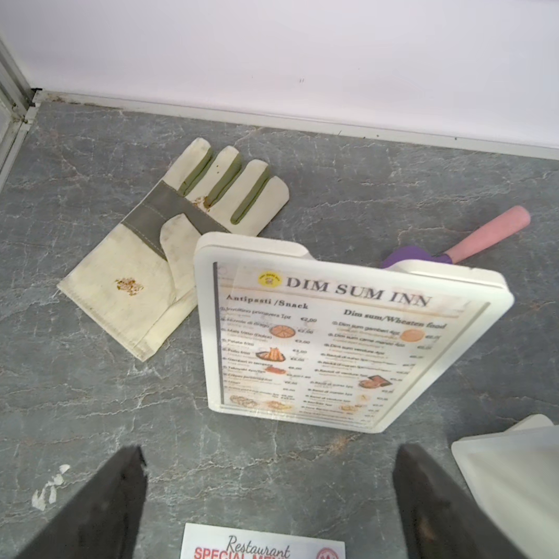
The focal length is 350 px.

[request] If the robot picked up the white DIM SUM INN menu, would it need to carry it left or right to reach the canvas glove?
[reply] left
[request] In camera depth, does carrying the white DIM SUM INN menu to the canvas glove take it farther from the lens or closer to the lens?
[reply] farther
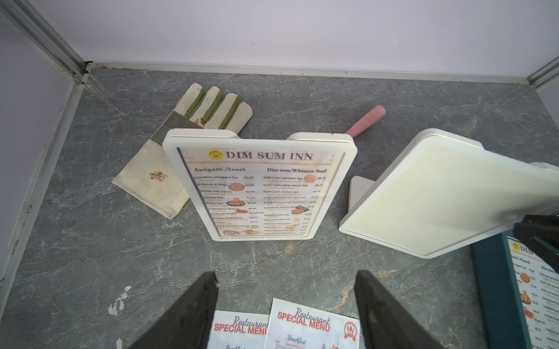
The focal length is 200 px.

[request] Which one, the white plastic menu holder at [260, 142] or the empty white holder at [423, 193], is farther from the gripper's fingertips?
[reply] the empty white holder
